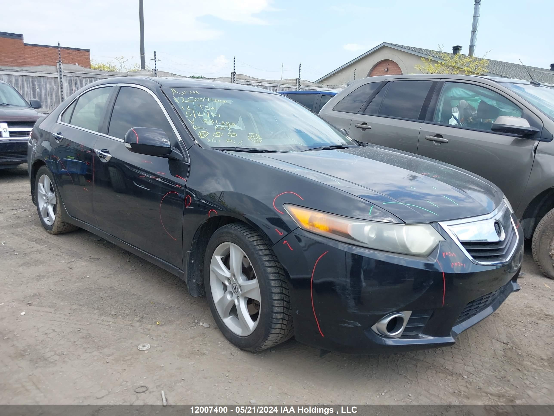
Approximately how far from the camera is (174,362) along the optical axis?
2.53 meters

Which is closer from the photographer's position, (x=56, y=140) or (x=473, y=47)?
(x=56, y=140)

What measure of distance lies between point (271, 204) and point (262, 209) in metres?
0.06

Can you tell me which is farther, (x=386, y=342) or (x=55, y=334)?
(x=55, y=334)

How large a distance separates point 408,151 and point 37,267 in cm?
388

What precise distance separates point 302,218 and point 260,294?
19.2 inches

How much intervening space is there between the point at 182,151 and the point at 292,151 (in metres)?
0.76

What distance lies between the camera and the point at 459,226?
2287mm

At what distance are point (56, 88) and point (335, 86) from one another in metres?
12.4

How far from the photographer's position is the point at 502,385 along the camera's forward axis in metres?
2.39

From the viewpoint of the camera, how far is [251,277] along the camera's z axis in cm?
257

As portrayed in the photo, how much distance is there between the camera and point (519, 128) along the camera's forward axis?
3.88m

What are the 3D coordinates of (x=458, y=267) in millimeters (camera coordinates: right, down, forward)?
(893, 290, 2168)

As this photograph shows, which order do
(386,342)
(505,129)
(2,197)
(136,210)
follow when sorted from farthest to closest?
(2,197), (505,129), (136,210), (386,342)

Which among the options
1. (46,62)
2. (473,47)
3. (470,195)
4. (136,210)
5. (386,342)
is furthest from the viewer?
(46,62)

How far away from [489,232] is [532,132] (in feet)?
6.59

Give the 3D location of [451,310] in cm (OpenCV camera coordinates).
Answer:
(88, 52, 222)

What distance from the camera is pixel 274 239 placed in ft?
7.55

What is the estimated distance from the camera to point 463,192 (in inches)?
104

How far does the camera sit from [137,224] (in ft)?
10.8

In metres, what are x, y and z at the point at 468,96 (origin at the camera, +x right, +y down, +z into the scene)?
(2.01, -1.17, 4.62)

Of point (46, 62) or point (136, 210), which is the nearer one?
point (136, 210)

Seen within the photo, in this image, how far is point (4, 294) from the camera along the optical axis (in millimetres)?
3311
